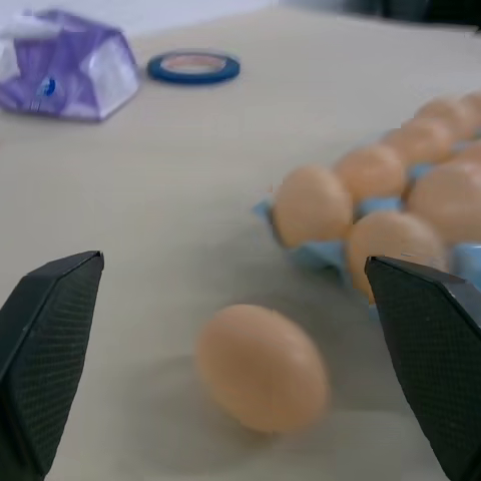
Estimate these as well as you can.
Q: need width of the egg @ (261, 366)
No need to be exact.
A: I'd say 5 cm.
